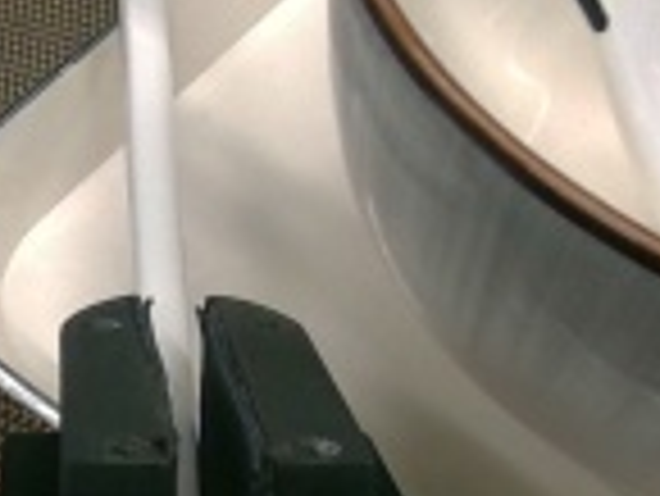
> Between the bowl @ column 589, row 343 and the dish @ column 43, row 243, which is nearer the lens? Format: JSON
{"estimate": "bowl"}
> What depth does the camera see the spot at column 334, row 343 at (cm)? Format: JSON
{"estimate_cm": 14.8}
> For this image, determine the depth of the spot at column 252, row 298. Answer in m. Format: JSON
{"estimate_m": 0.152}
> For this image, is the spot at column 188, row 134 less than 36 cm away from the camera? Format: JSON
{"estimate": true}
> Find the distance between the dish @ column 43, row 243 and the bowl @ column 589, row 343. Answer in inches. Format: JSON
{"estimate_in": 3.6}
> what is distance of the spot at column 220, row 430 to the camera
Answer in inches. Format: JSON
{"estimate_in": 3.4}
